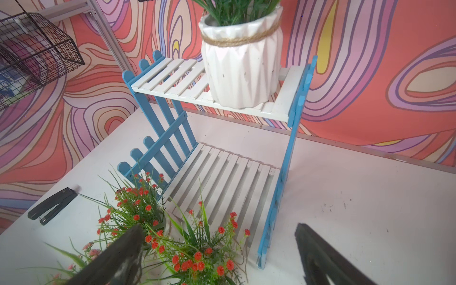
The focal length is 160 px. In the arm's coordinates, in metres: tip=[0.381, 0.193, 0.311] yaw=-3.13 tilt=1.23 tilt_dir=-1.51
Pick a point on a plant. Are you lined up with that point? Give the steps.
Plant: pixel (231, 12)
Spot straight below the gripper: (243, 284)
Gap right in the picture: about 0.017 m (measured parallel to the ground, though from here the point appears left of the landing spot)
Gap up in the picture: about 0.159 m
Picture right, in the arm's axes = (cos(yaw), sin(yaw)) = (cos(-3.13), sin(-3.13)) = (-1.000, -0.012)
Picture up, in the arm's axes = (-sin(yaw), cos(yaw)) = (0.012, -1.000)
Move = gap right * picture right + gap up * picture up = 0.017 * (-1.000, -0.012) + 0.159 * (0.012, -1.000) = (-0.015, -0.159) m
Goal = tip + move = (0.381, 0.193) + (-0.015, -0.159) = (0.366, 0.034) m
Length of the move = sqrt((-0.015)^2 + (-0.159)^2) = 0.160 m
Lined up (within 0.02 m)? 0.160 >= 0.02, so no
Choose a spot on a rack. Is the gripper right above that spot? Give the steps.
Rack: pixel (241, 186)
Spot straight below the gripper: (243, 284)
Gap right in the picture: about 0.009 m
Gap up in the picture: about 0.191 m
Picture right, in the arm's axes = (cos(yaw), sin(yaw)) = (cos(-3.13), sin(-3.13)) = (-1.000, -0.012)
Picture up, in the arm's axes = (-sin(yaw), cos(yaw)) = (0.012, -1.000)
Move = gap right * picture right + gap up * picture up = 0.009 * (-1.000, -0.012) + 0.191 * (0.012, -1.000) = (-0.007, -0.191) m
Goal = tip + move = (0.381, 0.193) + (-0.007, -0.191) = (0.374, 0.002) m
Length of the move = sqrt((-0.007)^2 + (-0.191)^2) = 0.191 m
Lined up (within 0.02 m)? 0.191 >= 0.02, so no
